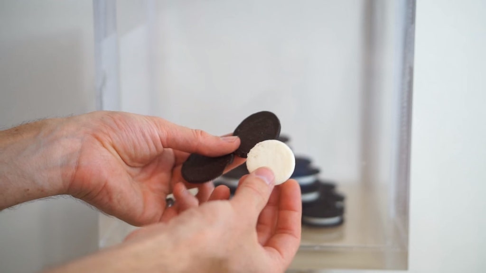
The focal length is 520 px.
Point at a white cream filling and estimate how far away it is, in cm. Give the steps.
Position in the image: (272, 159)
Endpoints: (249, 150), (294, 168)
Size in pixels = √((294 - 249)² + (168 - 150)²) = 48 px
Actual size ≈ 3.6 cm
Depth = focal length × actual size / size in pixels = 520 × 3.6 / 48 = 39.0 cm
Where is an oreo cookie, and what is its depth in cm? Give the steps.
Position in the image: (204, 168)
Endpoints: (181, 173), (232, 160)
Size in pixels = √((232 - 181)² + (173 - 160)²) = 53 px
Actual size ≈ 4.4 cm
Depth = focal length × actual size / size in pixels = 520 × 4.4 / 53 = 43.2 cm
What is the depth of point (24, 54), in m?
0.53
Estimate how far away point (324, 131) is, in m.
0.55
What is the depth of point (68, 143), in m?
0.41
